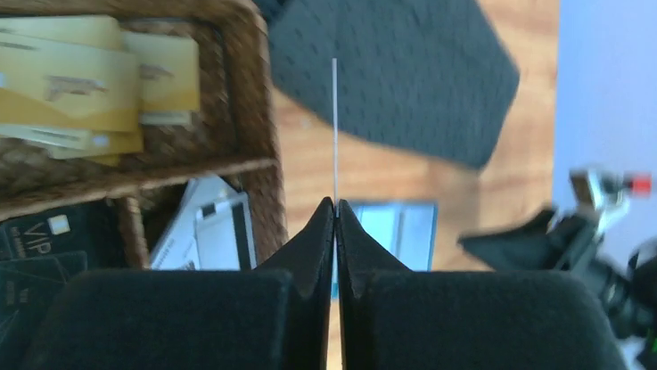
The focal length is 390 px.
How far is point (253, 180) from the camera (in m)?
0.307
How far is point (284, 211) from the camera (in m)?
0.273
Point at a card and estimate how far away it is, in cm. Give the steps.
Position in the image: (29, 86)
Edges: (42, 126), (48, 40)
Span in pixels = √((48 − 42)² + (126 − 40)²) = 86 px
Actual span ≈ 5.4 cm
Distance from the camera = focal length × actual span ÷ span in pixels = 390 × 5.4 ÷ 86 = 24.5 cm
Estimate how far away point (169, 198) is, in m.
0.289
